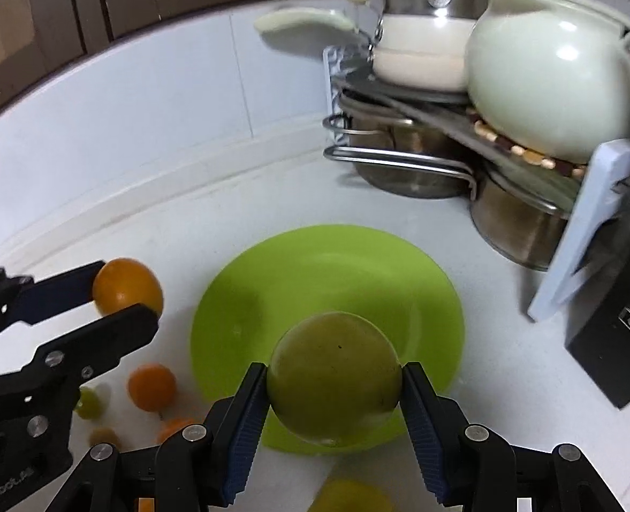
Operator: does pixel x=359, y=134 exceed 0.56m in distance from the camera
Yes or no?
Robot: no
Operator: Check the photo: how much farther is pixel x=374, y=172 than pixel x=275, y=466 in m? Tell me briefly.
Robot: Roughly 0.204m.
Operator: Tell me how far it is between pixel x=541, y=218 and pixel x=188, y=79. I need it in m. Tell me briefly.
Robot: Close to 0.451m.
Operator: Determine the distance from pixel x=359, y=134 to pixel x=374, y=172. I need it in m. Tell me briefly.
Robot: 0.067m
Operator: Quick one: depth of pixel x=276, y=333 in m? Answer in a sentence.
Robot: Pixel x=276, y=333 sits about 0.263m away.
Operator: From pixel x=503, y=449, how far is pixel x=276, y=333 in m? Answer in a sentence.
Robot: They're about 0.218m apart.
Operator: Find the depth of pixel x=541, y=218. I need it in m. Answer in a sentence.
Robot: It's 0.244m away.
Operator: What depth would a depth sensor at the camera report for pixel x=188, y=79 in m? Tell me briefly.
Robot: Depth: 0.382m.
